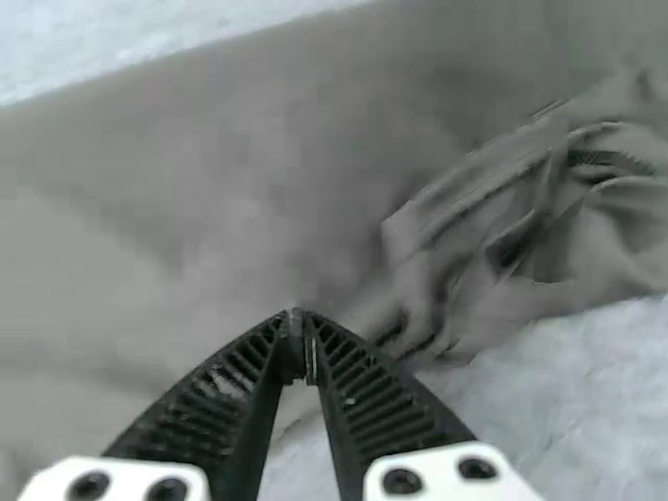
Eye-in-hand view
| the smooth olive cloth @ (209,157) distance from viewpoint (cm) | 18.8 |
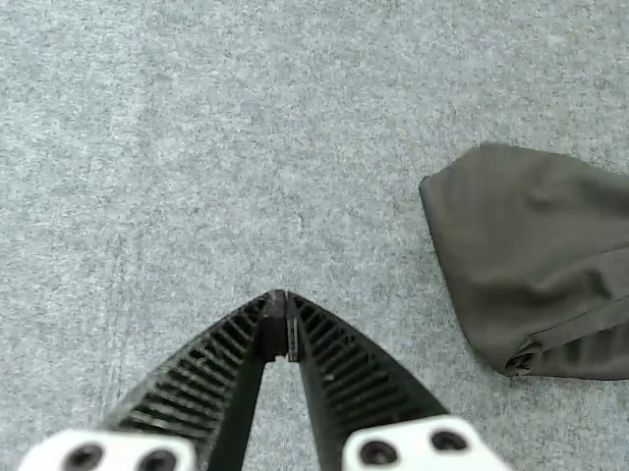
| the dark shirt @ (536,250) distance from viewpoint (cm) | 32.7 |
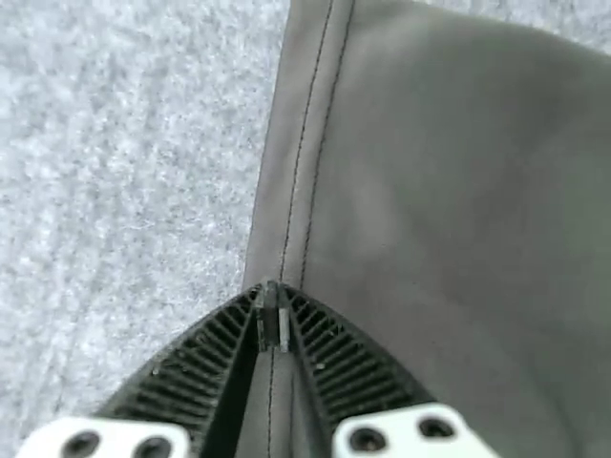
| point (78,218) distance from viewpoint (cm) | 13.8 |
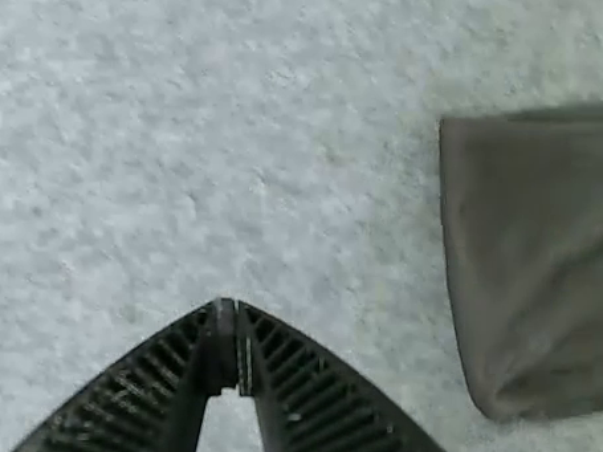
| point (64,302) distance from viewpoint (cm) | 30.0 |
